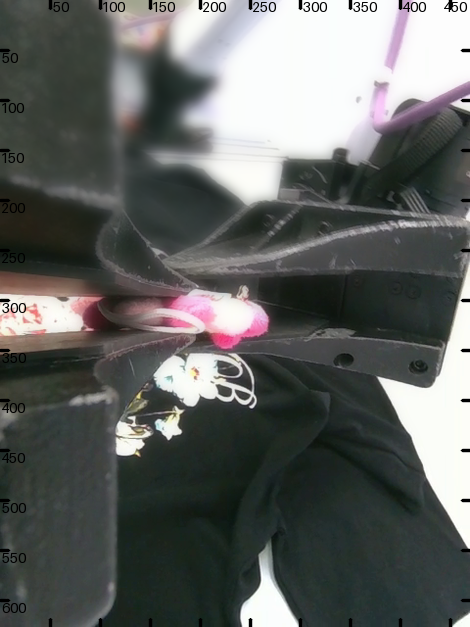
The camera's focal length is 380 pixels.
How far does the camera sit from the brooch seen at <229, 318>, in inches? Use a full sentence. The camera is separated from the brooch seen at <229, 318> by 5.0 in.
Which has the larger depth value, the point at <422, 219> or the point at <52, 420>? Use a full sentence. Comparing how far the point at <422, 219> and the point at <52, 420> are from the camera, the farther is the point at <422, 219>.
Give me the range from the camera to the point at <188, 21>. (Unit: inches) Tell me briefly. The scene depth at the point at <188, 21> is 17.5 in.
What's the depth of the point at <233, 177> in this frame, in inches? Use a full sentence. In this image, the depth of the point at <233, 177> is roughly 24.9 in.
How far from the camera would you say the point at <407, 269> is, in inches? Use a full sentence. Seen from the camera, the point at <407, 269> lies at a depth of 6.3 in.
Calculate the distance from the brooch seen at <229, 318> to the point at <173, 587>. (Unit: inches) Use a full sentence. From the brooch seen at <229, 318> to the point at <173, 587> it is 7.5 in.
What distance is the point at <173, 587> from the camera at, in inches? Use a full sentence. The point at <173, 587> has a depth from the camera of 8.9 in.
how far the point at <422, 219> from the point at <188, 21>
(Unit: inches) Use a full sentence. The straight-line distance between the point at <422, 219> and the point at <188, 21> is 17.3 in.
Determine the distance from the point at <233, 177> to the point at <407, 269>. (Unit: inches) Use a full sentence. The real-world distance between the point at <233, 177> and the point at <407, 269> is approximately 20.6 in.
